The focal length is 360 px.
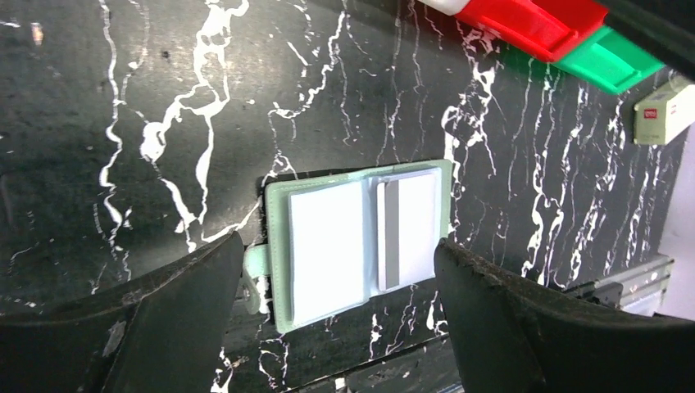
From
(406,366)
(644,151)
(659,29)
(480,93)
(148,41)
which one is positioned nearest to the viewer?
(659,29)

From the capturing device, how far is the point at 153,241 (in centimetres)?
19.6

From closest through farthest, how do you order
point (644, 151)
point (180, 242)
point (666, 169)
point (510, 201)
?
point (180, 242)
point (510, 201)
point (644, 151)
point (666, 169)

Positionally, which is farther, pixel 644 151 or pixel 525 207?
pixel 644 151

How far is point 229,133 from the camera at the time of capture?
0.670ft

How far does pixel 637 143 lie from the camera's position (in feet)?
1.52

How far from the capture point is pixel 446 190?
0.969 feet

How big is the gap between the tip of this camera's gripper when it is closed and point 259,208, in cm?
9.0

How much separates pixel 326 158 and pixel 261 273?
3.43 inches

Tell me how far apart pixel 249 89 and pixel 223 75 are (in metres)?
0.02

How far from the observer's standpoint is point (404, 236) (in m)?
0.27

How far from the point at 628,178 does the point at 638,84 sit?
12.4 centimetres

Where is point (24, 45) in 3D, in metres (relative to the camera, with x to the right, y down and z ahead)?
(-0.138, -0.067, 0.153)

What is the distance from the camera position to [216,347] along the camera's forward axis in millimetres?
122

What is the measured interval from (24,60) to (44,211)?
69 millimetres

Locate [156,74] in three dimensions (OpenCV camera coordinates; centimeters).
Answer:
(-9.5, -6.4, 18.0)

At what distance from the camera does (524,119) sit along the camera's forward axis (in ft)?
1.11

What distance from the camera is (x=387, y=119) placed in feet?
0.85

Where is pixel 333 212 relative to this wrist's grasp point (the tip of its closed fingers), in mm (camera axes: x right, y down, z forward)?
(-2, -9, 91)

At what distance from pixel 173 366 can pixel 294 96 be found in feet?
0.55

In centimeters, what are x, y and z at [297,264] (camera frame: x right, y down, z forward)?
(-2.8, 4.2, 23.1)

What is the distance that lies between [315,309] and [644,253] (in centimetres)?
60.8

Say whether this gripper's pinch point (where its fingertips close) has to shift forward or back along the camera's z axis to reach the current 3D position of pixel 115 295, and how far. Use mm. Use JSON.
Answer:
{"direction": "back", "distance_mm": 66}

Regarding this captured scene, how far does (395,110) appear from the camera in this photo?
26.0cm

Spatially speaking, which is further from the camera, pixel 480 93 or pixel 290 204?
pixel 480 93

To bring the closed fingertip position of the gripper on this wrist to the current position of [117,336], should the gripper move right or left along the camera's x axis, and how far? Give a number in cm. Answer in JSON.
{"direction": "left", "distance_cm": 4.1}

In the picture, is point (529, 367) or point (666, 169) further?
point (666, 169)
